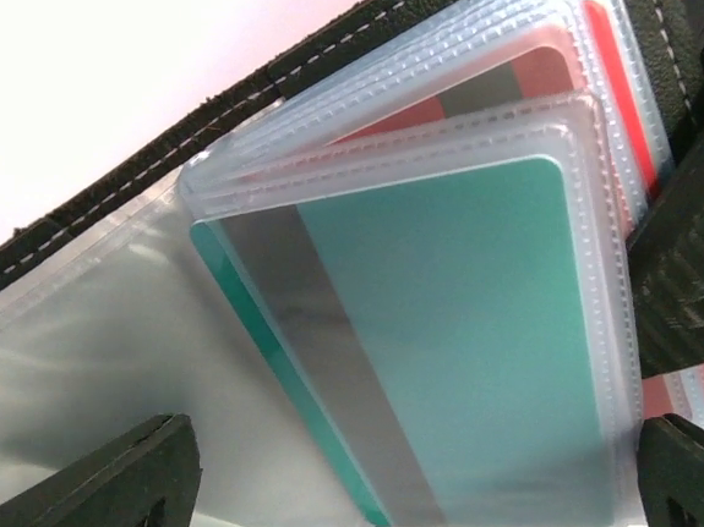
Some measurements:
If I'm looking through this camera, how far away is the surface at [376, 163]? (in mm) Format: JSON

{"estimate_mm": 77}

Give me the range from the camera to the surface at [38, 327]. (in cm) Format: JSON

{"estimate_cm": 9.0}

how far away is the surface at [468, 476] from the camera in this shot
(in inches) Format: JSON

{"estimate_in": 4.1}

